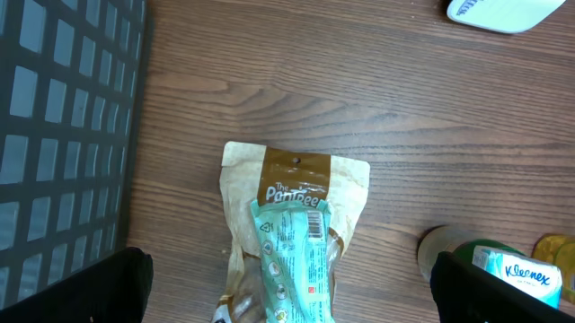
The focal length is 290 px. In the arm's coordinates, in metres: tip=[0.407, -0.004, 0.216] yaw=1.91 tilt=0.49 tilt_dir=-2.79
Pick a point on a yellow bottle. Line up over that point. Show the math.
Yellow bottle: at (553, 250)
Spot straight below the gripper: (288, 204)
Error right in the picture ≈ 0.269 m
Error up in the picture ≈ -0.046 m
Picture right, in the arm's axes = (cos(yaw), sin(yaw)) = (cos(1.91), sin(1.91)) = (-0.333, 0.943)
Picture up, in the arm's axes = (-sin(yaw), cos(yaw)) = (-0.943, -0.333)
Move = error right · picture right + error up · picture up = 0.269 · (-0.333, 0.943) + (-0.046) · (-0.943, -0.333) = (-0.046, 0.269) m
New position = tip + move = (0.407, -0.004) + (-0.046, 0.269) = (0.361, 0.265) m
Length of the move = √((-0.046)² + 0.269²) = 0.273 m
Lined up before moving (within 0.02 m)? 0.273 ≥ 0.02, so no
